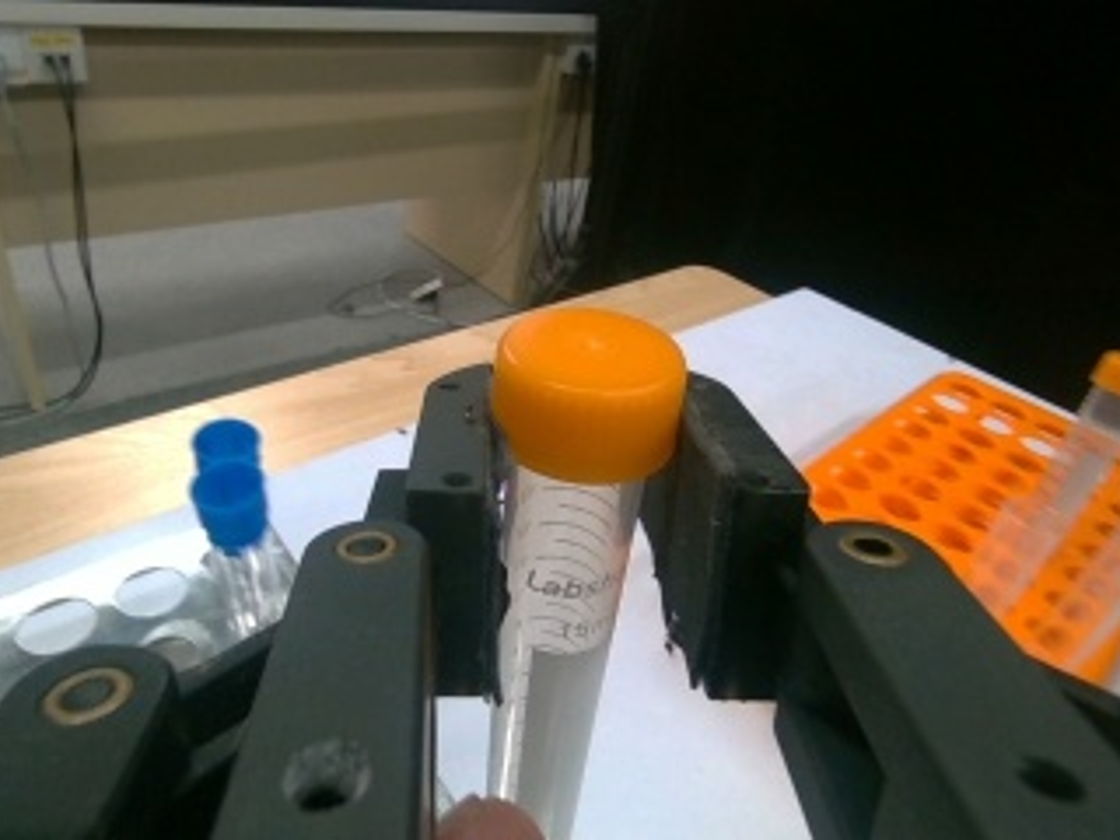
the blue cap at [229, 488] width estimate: 1.5 centimetres
